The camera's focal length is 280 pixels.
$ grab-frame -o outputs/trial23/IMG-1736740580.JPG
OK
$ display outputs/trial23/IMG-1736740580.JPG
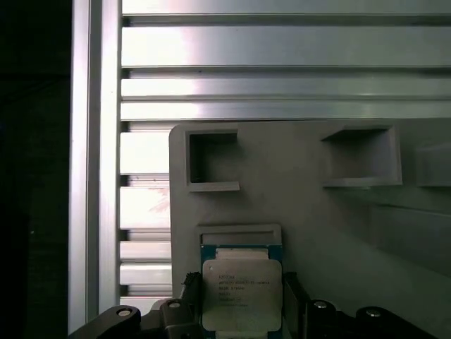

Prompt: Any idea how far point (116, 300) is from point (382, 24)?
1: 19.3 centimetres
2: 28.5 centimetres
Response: 2

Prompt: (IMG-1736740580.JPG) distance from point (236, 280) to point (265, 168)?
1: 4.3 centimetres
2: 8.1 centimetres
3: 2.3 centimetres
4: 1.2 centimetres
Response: 2

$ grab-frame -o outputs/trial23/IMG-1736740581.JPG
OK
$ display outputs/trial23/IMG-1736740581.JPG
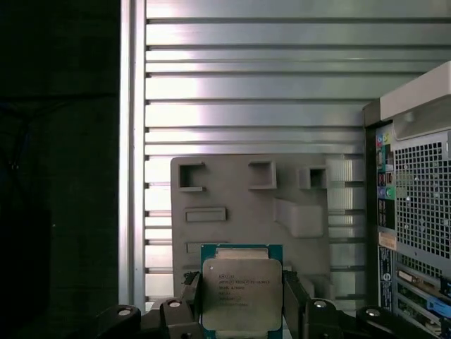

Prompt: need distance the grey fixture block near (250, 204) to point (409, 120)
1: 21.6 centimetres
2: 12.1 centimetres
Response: 1

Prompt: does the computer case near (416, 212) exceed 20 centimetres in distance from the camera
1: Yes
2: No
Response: 1

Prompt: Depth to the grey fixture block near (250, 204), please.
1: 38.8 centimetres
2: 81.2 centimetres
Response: 1

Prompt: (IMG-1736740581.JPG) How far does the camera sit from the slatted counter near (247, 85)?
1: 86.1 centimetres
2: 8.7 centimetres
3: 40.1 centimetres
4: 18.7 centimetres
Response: 3

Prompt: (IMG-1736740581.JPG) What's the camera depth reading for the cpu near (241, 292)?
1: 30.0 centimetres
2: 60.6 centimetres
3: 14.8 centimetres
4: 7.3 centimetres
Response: 3

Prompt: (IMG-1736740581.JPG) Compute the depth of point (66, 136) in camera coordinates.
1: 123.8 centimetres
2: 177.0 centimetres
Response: 1

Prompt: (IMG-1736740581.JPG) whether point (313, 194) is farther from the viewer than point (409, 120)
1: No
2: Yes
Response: 2

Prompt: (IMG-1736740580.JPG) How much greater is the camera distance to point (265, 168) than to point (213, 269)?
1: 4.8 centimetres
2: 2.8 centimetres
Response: 1

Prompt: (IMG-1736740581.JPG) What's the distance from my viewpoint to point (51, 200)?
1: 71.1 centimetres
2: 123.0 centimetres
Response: 2

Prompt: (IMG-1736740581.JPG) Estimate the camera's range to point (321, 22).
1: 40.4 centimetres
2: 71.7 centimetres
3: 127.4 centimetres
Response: 1

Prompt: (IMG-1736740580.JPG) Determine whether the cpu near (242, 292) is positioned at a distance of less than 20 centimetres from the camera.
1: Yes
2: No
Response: 1

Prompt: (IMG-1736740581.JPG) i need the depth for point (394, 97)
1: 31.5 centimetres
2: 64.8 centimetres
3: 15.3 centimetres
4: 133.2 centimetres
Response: 1

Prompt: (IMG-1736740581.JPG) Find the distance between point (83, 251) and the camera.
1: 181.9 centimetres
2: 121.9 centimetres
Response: 2

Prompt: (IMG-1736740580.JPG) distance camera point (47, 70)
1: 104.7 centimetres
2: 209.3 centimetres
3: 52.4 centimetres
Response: 1

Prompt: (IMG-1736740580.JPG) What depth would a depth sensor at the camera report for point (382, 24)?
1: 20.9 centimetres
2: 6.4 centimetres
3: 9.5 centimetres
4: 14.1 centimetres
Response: 1

